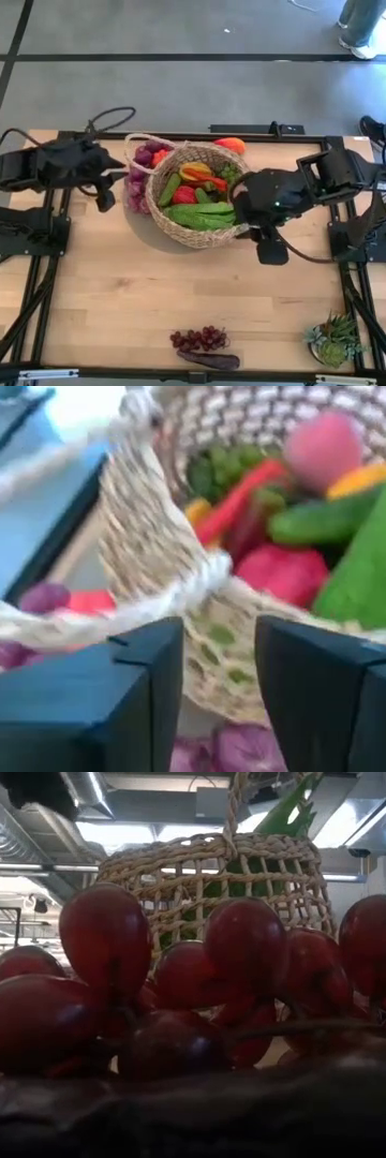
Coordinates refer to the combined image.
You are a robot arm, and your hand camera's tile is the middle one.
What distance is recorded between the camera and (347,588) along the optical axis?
0.31 m

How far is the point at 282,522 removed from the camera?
34.5 centimetres

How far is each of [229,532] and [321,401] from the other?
146 mm

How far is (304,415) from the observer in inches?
15.78

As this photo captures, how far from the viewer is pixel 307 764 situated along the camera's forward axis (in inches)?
3.28

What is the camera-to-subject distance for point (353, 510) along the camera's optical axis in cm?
33.5

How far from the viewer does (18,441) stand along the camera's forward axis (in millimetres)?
1806

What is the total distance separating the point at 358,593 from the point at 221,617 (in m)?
0.12

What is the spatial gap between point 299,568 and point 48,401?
192.2 cm

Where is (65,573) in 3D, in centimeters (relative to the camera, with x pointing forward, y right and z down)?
(48.2, -14.0, -0.6)

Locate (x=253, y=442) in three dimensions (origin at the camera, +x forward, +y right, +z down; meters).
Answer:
(0.417, 0.057, -0.130)

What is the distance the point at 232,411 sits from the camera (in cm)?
39.7

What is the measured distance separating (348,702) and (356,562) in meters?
0.25

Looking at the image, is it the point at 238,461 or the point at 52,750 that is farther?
the point at 238,461

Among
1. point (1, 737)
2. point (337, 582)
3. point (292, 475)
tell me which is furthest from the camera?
point (292, 475)

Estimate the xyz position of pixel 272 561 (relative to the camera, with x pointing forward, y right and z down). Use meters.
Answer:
(0.345, 0.061, -0.014)

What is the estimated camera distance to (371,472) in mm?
363

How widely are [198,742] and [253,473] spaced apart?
22.7 cm

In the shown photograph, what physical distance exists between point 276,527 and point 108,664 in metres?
0.30

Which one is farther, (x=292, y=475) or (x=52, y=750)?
(x=292, y=475)

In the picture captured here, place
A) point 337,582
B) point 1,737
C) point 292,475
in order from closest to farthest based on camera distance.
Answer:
point 1,737 → point 337,582 → point 292,475

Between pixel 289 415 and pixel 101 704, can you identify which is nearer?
pixel 101 704

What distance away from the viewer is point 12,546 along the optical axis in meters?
1.53
